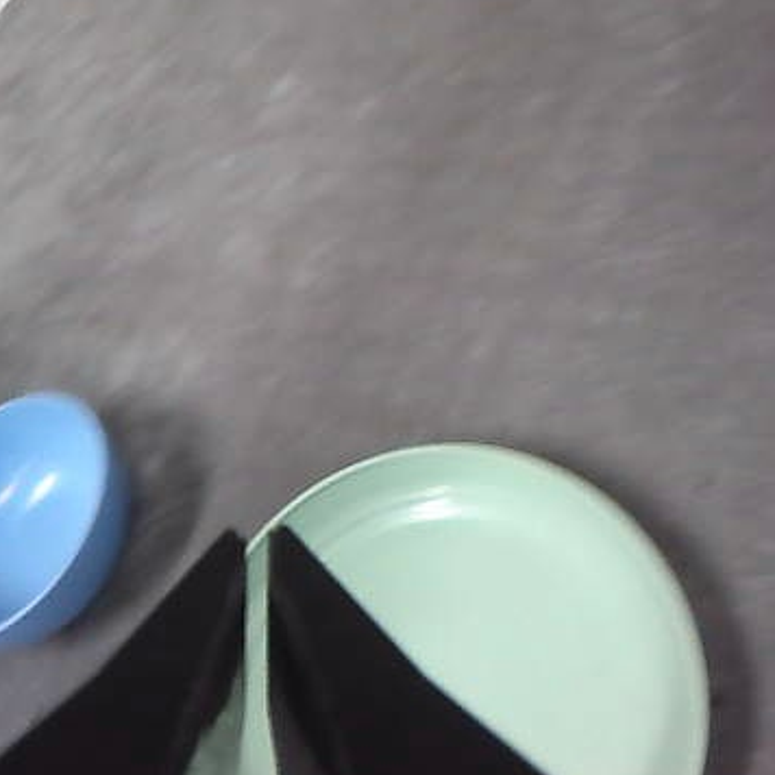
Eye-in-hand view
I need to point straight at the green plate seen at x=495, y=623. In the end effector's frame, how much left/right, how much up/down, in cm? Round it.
10 cm right, 18 cm down
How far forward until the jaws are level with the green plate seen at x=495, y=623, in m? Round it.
0.22 m
